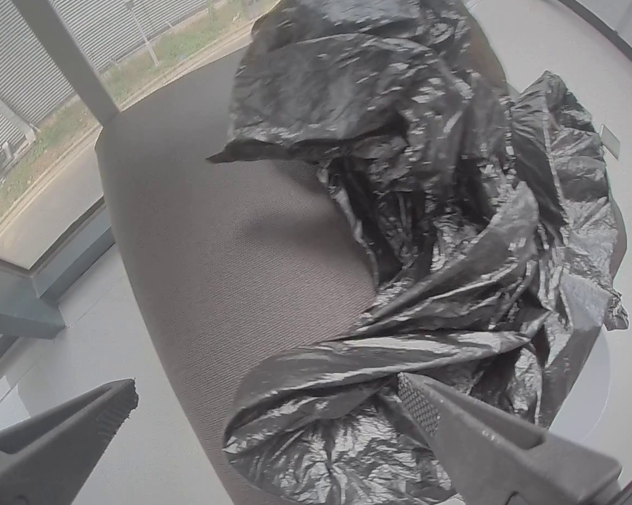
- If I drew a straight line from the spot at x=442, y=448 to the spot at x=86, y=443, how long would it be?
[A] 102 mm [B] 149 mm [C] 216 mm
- A
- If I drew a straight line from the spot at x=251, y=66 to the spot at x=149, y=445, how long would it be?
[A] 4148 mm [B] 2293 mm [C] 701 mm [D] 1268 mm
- C
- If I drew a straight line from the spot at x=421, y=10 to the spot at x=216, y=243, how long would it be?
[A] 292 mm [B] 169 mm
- B
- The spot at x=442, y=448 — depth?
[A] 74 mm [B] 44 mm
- A
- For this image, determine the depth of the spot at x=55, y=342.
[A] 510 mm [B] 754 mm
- A
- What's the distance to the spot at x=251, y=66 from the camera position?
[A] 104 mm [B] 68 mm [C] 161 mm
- A
